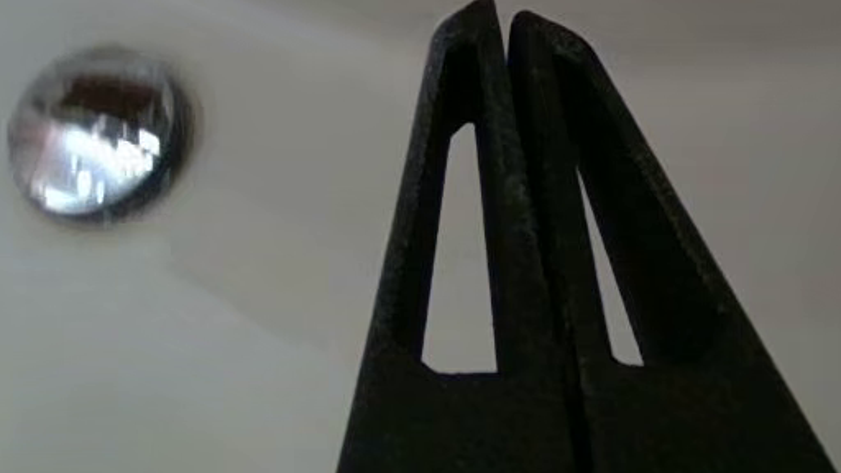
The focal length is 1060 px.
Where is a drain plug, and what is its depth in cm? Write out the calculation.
Location: (101, 122)
Endpoints: (18, 186), (178, 86)
Size in the image = √((178 − 18)² + (186 − 86)²) = 189 px
True size ≈ 6.9 cm
Depth = focal length × true size / size in the image = 1060 × 6.9 / 189 = 38.7 cm
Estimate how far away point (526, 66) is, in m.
0.119
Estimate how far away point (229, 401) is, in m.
0.341
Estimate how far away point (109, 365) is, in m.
0.356
